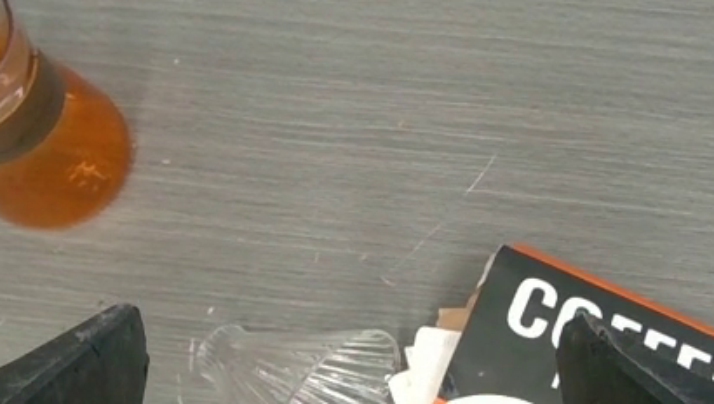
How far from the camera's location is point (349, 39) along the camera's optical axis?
17.87 inches

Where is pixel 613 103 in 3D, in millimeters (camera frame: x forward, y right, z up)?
(434, 148, 56)

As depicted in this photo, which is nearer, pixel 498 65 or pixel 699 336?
pixel 699 336

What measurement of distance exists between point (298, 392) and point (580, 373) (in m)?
0.261

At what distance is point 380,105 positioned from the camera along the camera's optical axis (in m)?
0.438

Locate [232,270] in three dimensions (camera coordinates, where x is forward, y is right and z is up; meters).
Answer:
(0.409, -0.067, -0.038)

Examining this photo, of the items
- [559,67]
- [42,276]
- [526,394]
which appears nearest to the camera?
[526,394]

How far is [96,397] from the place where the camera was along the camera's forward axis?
4.81 inches

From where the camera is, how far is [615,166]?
1.382 ft

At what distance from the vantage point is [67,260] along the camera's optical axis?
414 mm

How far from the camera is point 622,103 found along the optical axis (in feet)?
1.423

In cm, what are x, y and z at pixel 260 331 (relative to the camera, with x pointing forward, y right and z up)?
(39.6, -5.1, -6.9)

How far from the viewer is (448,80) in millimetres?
443

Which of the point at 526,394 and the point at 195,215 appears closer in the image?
the point at 526,394

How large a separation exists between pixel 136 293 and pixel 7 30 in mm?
150

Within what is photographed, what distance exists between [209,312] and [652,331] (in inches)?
8.73

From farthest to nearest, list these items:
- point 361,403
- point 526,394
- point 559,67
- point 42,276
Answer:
point 559,67
point 42,276
point 361,403
point 526,394

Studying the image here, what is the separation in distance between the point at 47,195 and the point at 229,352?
12.5 cm

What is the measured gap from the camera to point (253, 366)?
1.223 feet

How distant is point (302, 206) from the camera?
1.377ft

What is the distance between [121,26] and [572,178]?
0.282 meters

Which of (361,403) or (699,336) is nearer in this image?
(699,336)

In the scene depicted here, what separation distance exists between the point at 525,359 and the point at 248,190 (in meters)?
0.181
